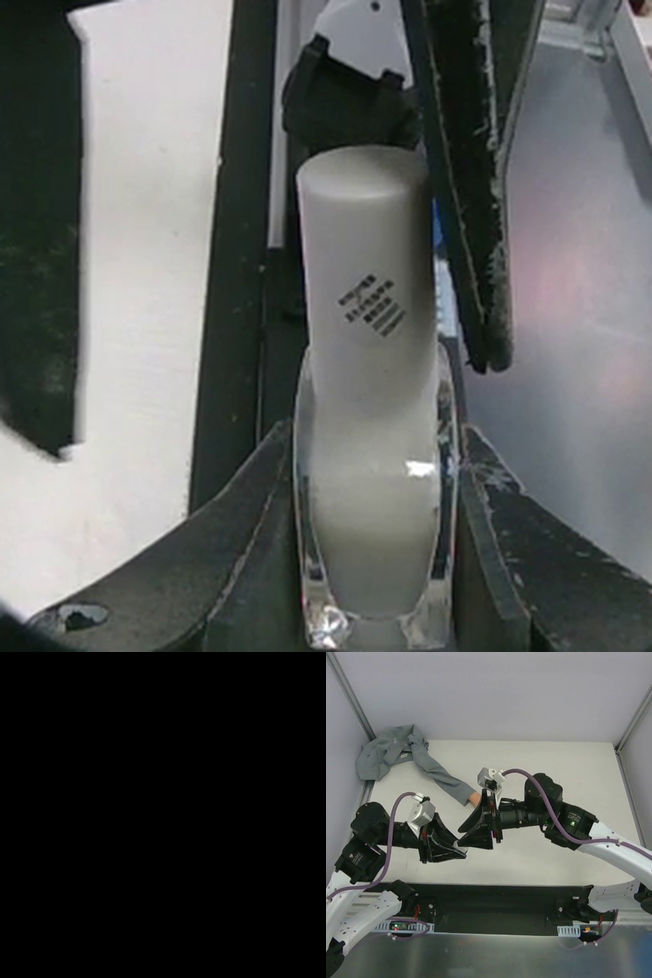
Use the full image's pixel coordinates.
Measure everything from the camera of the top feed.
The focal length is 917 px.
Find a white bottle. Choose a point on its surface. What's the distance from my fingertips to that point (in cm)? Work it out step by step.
Where the fingertips would meet: at (378, 442), depth ~ 14.9 cm
White bottle: at (378, 511), depth ~ 11.4 cm
Ahead = object depth - fingertip depth = 11.4 - 14.9 = -3.5 cm
Right of the fingertips ~ 0.0 cm
Down from the fingertips ~ 0.5 cm
Total distance = sqrt(ahead**2 + right**2 + down**2) = sqrt((-3.5)**2 + 0.0**2 + 0.5**2) = 3.5 cm
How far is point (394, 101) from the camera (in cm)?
52.2
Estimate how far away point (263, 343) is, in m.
0.579
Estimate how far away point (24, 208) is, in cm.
11.0
